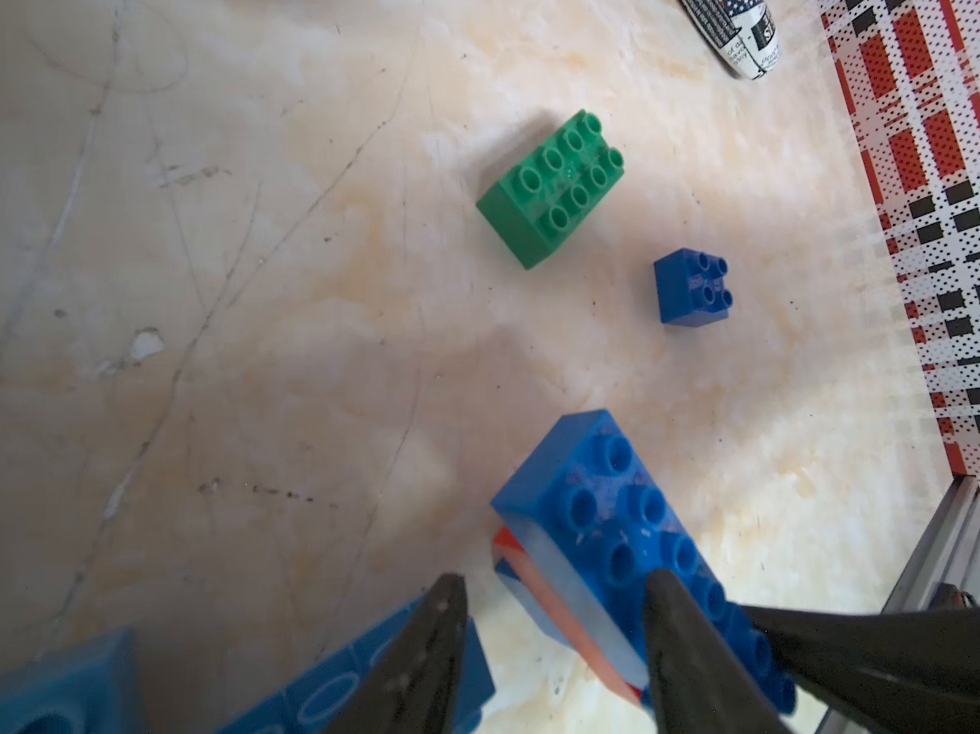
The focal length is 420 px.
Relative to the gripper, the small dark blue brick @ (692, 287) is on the right.
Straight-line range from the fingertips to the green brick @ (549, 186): 13 cm.
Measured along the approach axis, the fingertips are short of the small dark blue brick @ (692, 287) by 14 cm.
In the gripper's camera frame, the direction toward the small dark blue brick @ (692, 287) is up.
